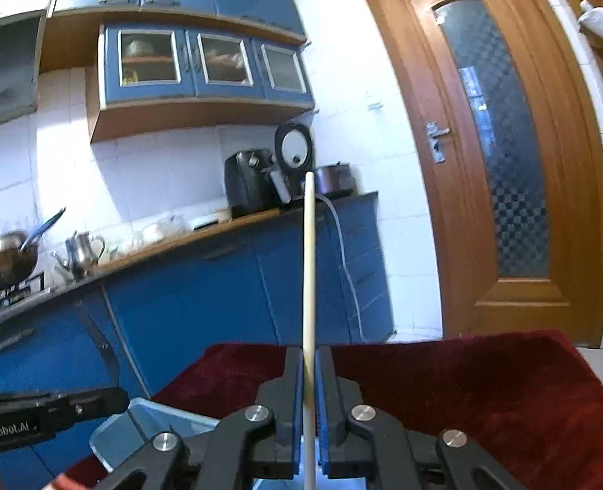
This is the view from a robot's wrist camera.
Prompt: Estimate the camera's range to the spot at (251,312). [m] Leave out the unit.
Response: 0.89

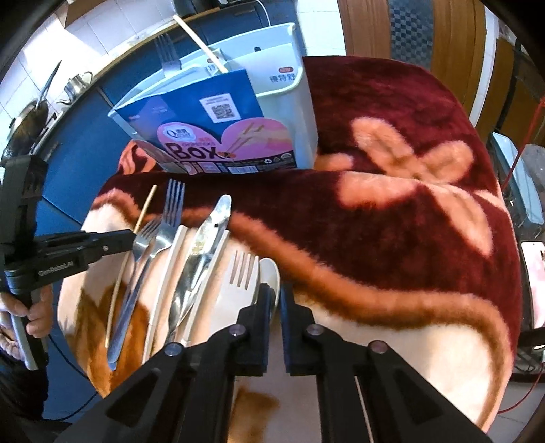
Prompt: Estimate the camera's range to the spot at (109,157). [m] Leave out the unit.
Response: 0.52

